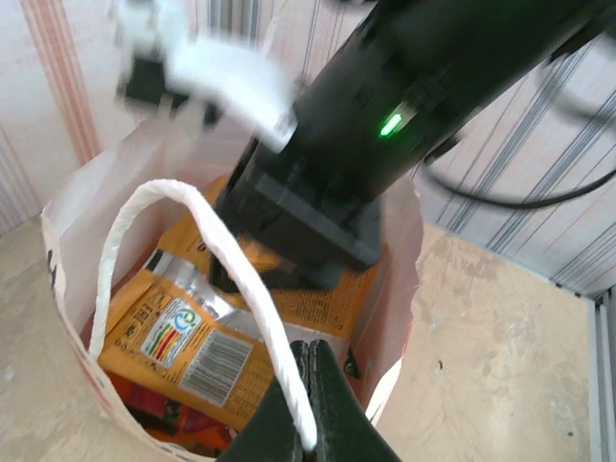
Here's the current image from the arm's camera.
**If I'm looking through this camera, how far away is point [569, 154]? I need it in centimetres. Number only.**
51

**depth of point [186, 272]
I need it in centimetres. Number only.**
25

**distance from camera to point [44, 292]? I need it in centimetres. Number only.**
41

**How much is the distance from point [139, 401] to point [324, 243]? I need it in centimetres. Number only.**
17

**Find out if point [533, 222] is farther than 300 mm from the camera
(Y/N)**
Y

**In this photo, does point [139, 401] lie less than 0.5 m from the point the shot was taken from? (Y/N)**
Y

